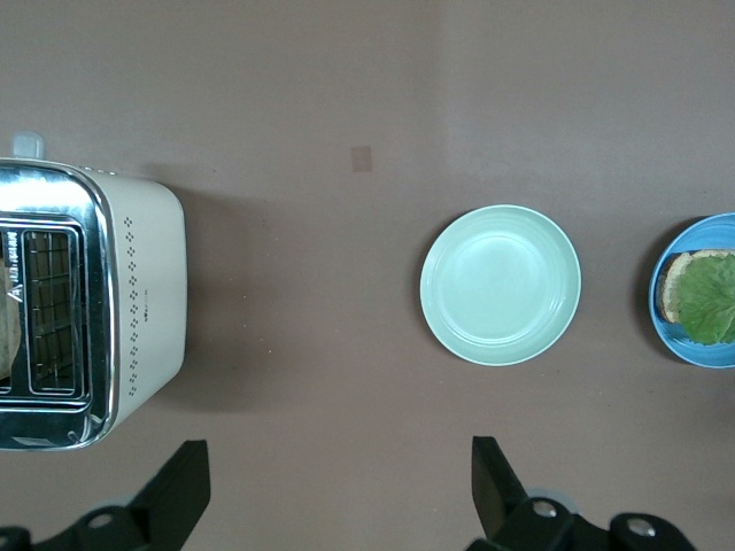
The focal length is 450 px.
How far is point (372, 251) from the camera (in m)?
0.553
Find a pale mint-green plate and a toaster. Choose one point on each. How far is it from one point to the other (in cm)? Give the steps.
Pale mint-green plate: pixel (501, 278), depth ~ 55.5 cm
Toaster: pixel (93, 258), depth ~ 36.2 cm
Offset in the image plane ~ 39.0 cm
Depth offset = 55.5 - 36.2 = 19.3 cm
Distance = sqrt(offset in the image plane**2 + depth offset**2) = sqrt(39.0**2 + 19.3**2) = 43.5 cm
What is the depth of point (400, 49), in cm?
52.2
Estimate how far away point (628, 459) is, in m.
0.603
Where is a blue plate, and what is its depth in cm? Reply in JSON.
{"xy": [713, 232], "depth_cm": 55.6}
